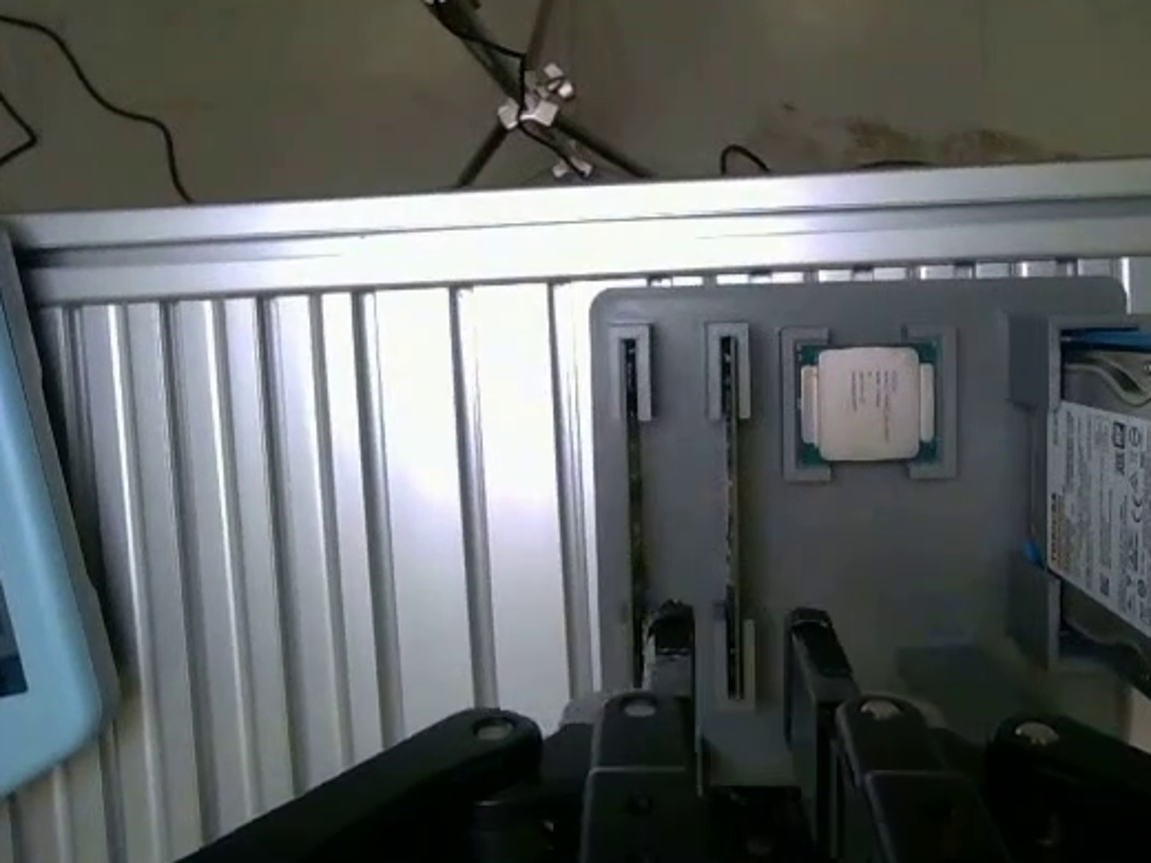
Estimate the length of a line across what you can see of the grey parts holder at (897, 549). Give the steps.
Actual size ~ 16.7 cm
Edges: (597, 537), (1027, 527)
Apparent size = sqrt((1027 - 597)**2 + (537 - 527)**2) = 430 px
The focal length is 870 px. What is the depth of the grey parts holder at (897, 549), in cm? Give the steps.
Distance from the camera = focal length * actual size / apparent size = 870 * 16.7 / 430 = 33.8 cm
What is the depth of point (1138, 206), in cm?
33.8
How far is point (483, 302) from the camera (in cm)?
34.4
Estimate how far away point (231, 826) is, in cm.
35.7
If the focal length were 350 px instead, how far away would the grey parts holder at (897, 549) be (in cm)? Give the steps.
Distance from the camera = focal length * actual size / apparent size = 350 * 16.7 / 430 = 13.6 cm
